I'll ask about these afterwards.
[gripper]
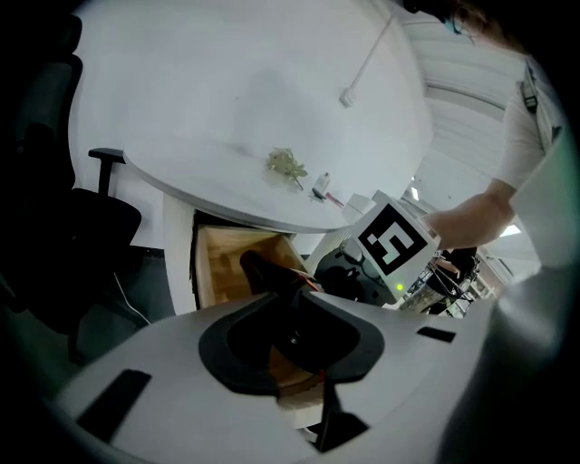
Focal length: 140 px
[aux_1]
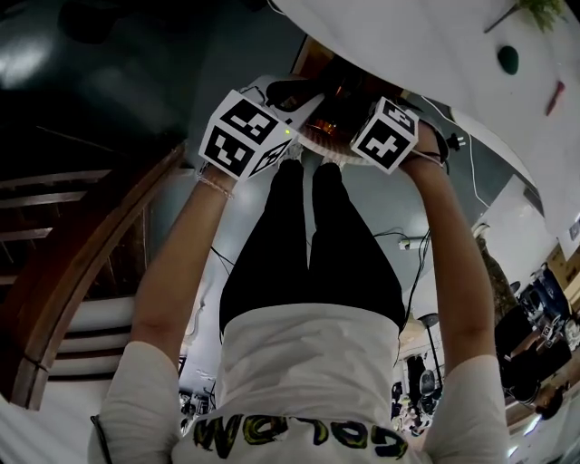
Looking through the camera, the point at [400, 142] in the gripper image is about forty inches away.
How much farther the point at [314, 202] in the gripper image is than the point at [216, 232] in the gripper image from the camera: three inches.
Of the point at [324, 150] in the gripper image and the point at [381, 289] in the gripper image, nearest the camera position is the point at [381, 289] in the gripper image.
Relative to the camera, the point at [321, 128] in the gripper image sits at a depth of twenty-five inches.
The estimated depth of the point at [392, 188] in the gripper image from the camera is fifty-six inches.
